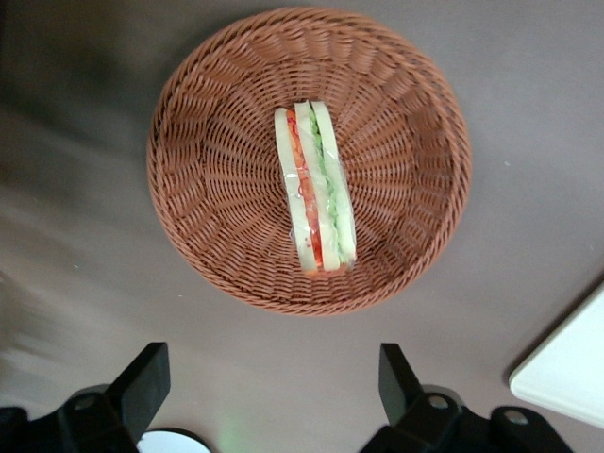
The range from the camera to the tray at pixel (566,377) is 0.49 m.
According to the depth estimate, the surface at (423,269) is 0.36 m from the camera.
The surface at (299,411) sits 0.57 m from the camera.
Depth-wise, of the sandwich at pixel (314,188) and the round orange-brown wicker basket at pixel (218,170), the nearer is the sandwich.
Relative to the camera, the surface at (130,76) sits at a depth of 0.35 m.
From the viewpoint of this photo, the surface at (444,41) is 0.32 m away.
